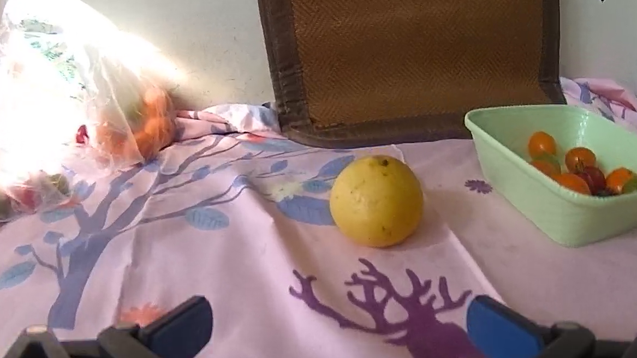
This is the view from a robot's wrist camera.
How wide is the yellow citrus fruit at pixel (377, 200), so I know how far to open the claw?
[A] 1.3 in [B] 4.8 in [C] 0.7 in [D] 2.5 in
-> D
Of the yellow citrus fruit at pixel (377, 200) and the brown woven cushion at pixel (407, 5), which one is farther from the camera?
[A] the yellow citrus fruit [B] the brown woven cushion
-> B
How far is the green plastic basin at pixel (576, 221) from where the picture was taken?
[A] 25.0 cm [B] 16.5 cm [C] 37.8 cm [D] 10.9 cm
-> A
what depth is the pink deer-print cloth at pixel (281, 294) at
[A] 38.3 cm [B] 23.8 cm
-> B
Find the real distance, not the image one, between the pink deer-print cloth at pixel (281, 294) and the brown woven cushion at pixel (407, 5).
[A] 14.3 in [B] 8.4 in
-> A
